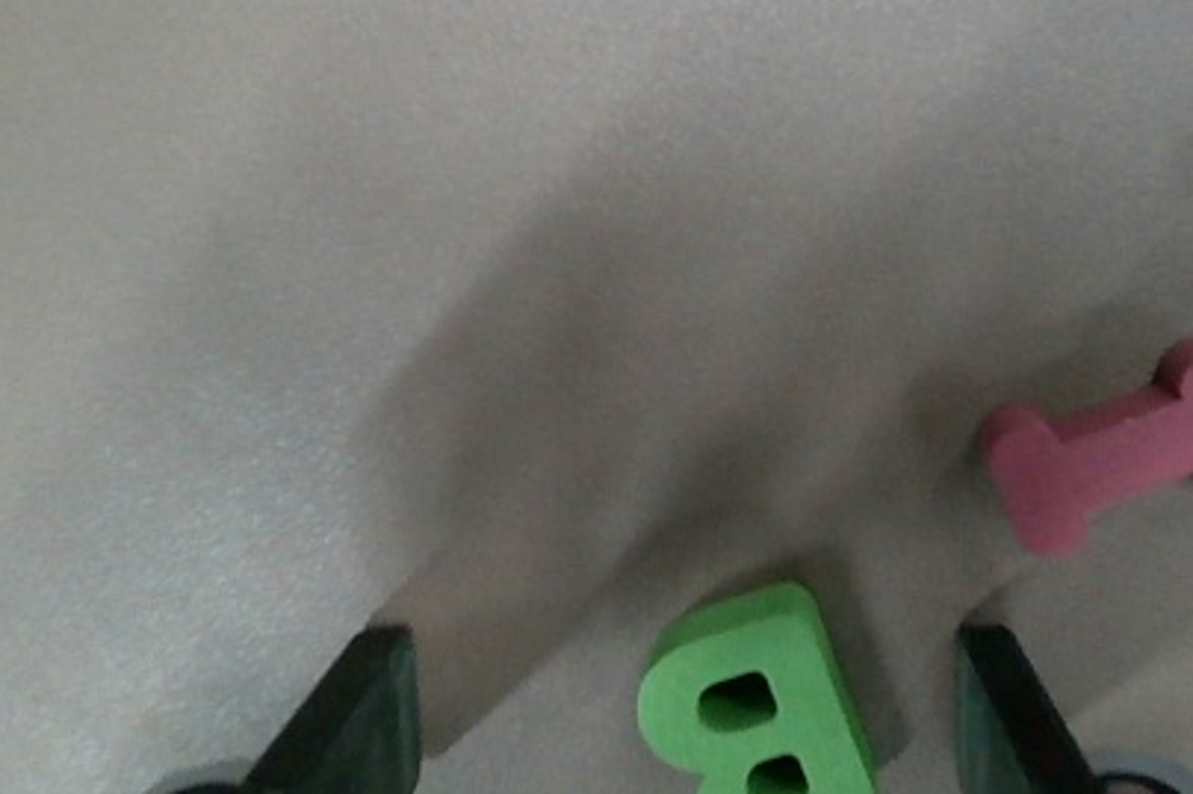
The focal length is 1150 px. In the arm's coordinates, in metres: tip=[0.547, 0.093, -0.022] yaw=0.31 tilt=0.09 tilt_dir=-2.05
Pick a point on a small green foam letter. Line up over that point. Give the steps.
Small green foam letter: pixel (745, 703)
Spot straight below the gripper: (686, 665)
Offset right in the picture ~ 0.010 m
Offset up in the picture ~ 0.005 m (measured parallel to the ground, though from here the point appears below the landing spot)
Picture right, in the arm's axes = (cos(yaw), sin(yaw)) = (cos(0.31), sin(0.31)) = (0.952, 0.305)
Picture up, in the arm's axes = (-sin(yaw), cos(yaw)) = (-0.305, 0.952)
Move = offset right * picture right + offset up * picture up = 0.010 * (0.952, 0.305) + 0.005 * (-0.305, 0.952) = (0.008, 0.008) m
New position = tip + move = (0.547, 0.093) + (0.008, 0.008) = (0.555, 0.101) m
Length of the move = sqrt(0.008**2 + 0.008**2) = 0.011 m
Lined up to begin with (within 0.02 m)? 0.011 < 0.02, so yes
